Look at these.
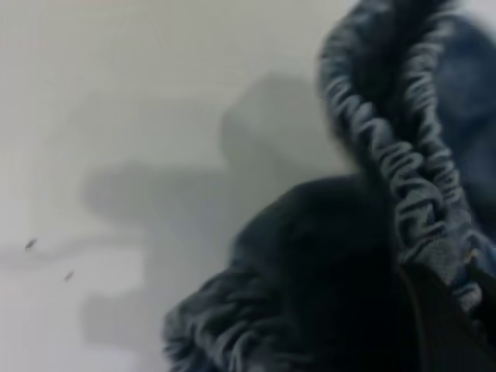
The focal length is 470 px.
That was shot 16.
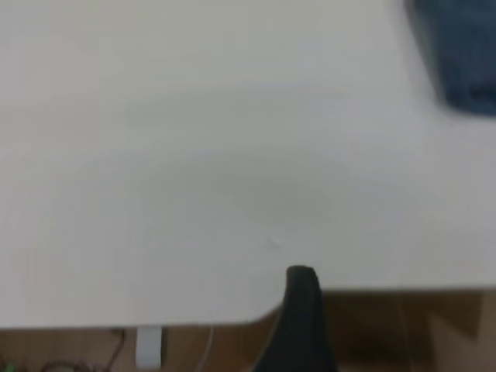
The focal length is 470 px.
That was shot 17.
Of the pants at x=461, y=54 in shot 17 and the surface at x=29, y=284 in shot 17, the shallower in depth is the surface at x=29, y=284 in shot 17.
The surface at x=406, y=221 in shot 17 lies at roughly 0.434m from the camera.
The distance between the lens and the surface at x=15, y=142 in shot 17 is 0.475m.
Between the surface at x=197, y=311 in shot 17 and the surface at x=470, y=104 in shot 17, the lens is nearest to the surface at x=197, y=311 in shot 17.
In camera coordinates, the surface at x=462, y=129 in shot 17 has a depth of 0.475m.
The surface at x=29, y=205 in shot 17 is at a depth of 0.446m.
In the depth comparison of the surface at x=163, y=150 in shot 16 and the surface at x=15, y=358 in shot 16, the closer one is the surface at x=15, y=358 in shot 16.
